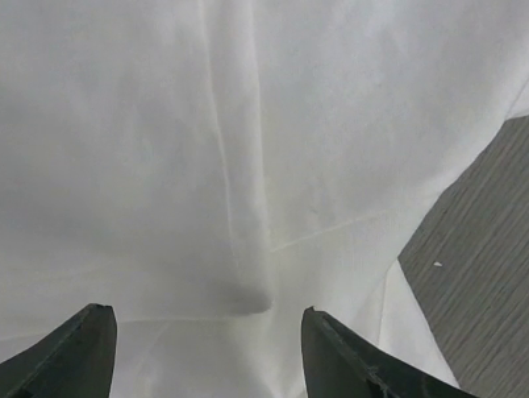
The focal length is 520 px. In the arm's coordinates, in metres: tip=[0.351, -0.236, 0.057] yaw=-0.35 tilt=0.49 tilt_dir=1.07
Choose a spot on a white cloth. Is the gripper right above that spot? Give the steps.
White cloth: at (192, 135)
Where the gripper would land: (199, 266)
Error right in the image ≈ -0.002 m
Error up in the image ≈ 0.045 m
Image right, in the arm's axes = (cos(yaw), sin(yaw)) = (cos(-0.35), sin(-0.35)) = (0.939, -0.343)
Image up, in the arm's axes = (-sin(yaw), cos(yaw)) = (0.343, 0.939)
Move = error right × image right + error up × image up = -0.002 × (0.939, -0.343) + 0.045 × (0.343, 0.939) = (0.014, 0.043) m
New position = tip + move = (0.351, -0.236) + (0.014, 0.043) = (0.365, -0.193) m
Distance to move = √(0.014² + 0.043²) = 0.045 m
Lined up (within 0.02 m)? 0.045 ≥ 0.02, so no
